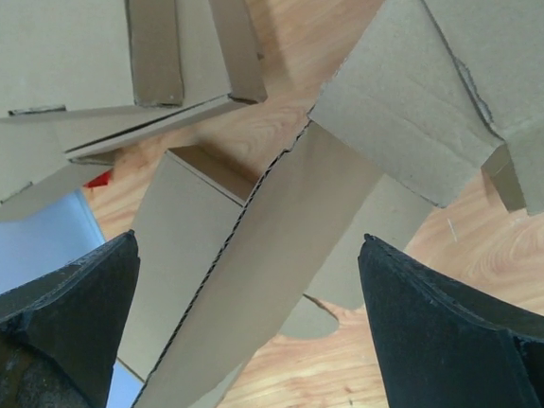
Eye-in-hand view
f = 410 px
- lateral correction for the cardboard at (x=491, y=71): right
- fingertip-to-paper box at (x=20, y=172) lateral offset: left: 246 mm
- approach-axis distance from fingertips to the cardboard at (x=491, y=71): 26 mm
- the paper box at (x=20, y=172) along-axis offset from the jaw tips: 208 mm
